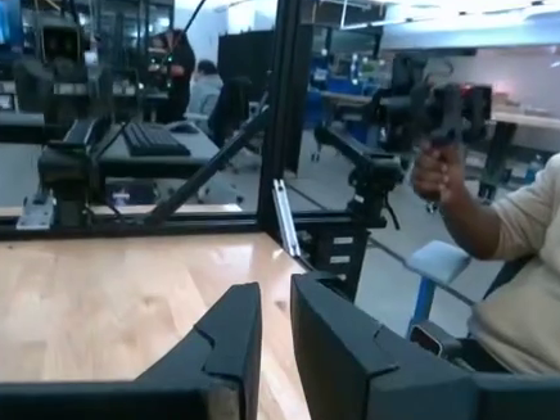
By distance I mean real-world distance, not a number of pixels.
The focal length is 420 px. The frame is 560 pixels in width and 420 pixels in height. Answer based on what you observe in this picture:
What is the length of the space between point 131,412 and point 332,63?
5507 mm

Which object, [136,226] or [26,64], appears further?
[136,226]

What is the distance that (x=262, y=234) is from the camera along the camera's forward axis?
0.808 metres

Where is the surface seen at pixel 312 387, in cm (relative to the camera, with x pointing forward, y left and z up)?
(8.7, -0.7, -3.7)

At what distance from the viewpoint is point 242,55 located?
372.2cm

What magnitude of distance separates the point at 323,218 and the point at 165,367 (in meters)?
0.843

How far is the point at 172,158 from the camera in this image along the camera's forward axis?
3.429ft

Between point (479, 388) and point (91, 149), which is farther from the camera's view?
point (91, 149)

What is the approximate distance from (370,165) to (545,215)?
12.85 inches

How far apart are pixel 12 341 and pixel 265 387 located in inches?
10.73

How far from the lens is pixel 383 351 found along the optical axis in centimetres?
6.7

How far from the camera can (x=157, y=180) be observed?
1.058 m

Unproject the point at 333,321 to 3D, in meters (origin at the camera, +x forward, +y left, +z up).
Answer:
(0.078, -0.010, -0.021)

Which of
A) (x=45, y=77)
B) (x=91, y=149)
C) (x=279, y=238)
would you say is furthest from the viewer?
(x=279, y=238)

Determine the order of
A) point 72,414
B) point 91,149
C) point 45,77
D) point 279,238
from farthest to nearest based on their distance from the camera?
point 279,238
point 91,149
point 45,77
point 72,414

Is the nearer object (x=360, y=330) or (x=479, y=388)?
(x=479, y=388)

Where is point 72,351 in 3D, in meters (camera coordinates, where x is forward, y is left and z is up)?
(0.410, 0.217, -0.148)

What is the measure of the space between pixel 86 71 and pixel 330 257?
0.617 m

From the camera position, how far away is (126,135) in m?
1.158

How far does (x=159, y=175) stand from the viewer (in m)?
1.048

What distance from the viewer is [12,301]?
0.477 m

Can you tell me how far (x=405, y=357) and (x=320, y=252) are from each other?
0.843 metres

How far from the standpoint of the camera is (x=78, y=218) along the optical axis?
0.677 m
